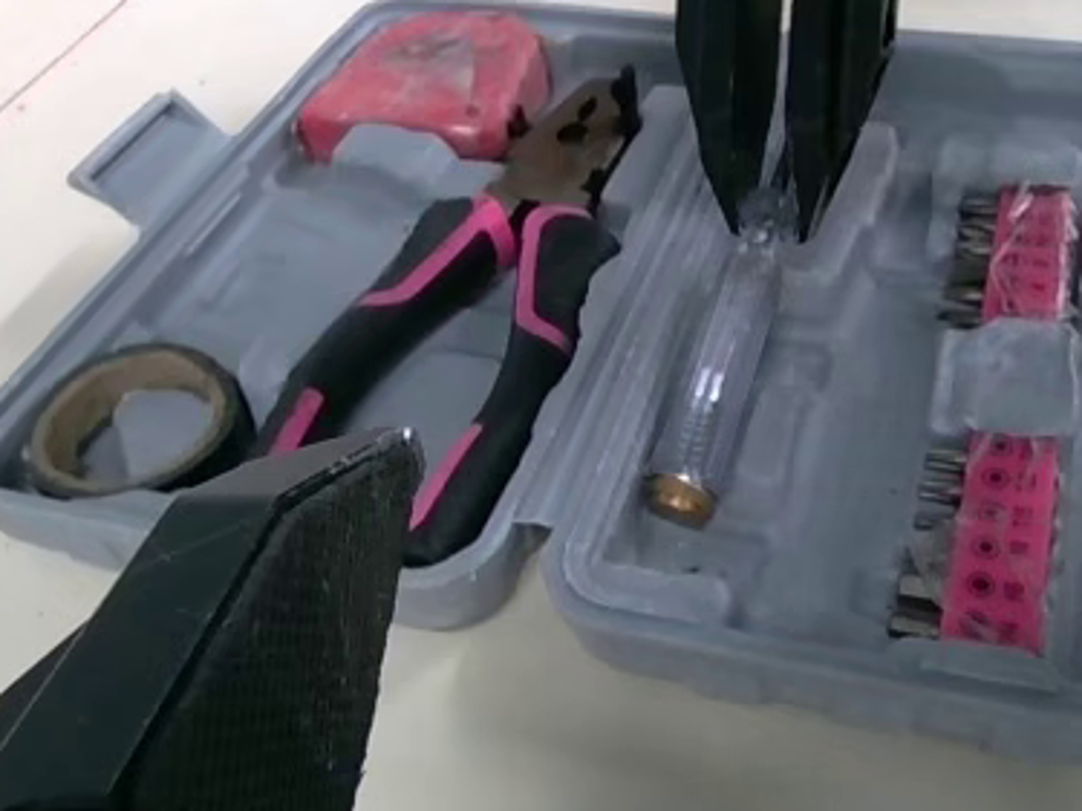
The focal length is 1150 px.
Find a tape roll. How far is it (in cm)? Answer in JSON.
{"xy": [82, 402], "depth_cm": 23.9}
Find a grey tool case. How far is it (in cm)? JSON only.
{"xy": [763, 604], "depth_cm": 19.9}
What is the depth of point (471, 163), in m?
0.294
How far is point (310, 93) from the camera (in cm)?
31.7
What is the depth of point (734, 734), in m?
0.189
